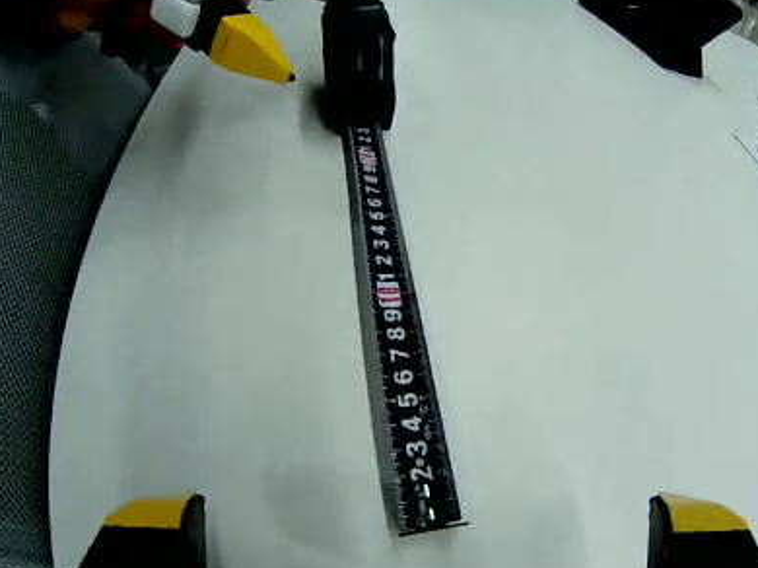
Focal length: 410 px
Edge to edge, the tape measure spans 27 millimeters.
